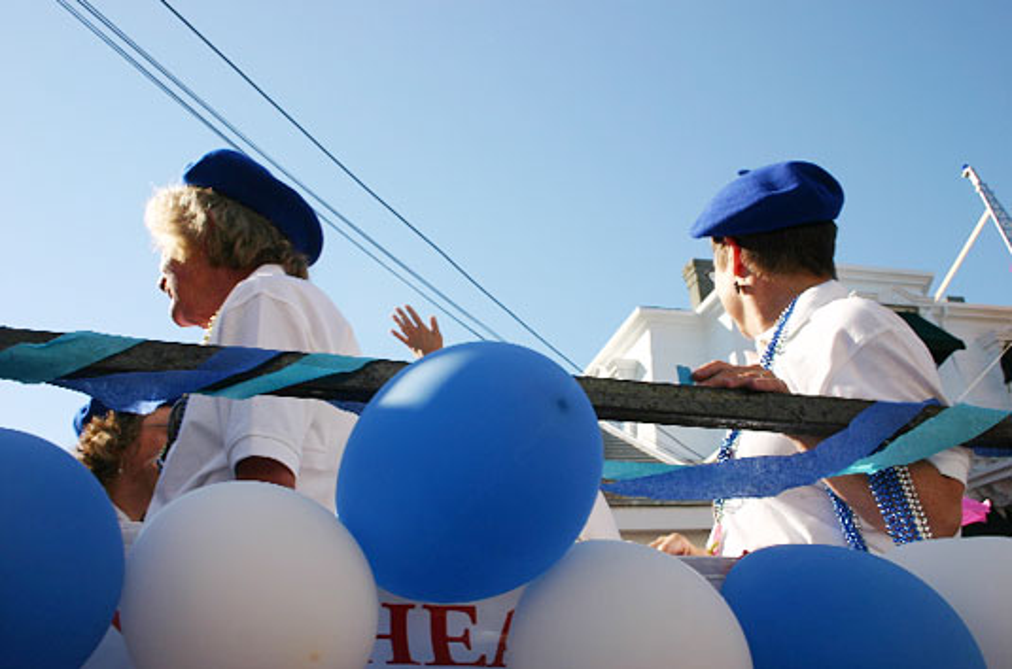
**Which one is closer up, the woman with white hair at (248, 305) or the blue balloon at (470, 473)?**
the blue balloon

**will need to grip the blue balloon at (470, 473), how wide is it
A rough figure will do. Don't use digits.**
twenty-seven centimetres

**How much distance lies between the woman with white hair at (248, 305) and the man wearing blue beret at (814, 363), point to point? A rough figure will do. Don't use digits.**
eighty-nine centimetres

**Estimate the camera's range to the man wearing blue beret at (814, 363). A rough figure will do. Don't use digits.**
two hundred two centimetres

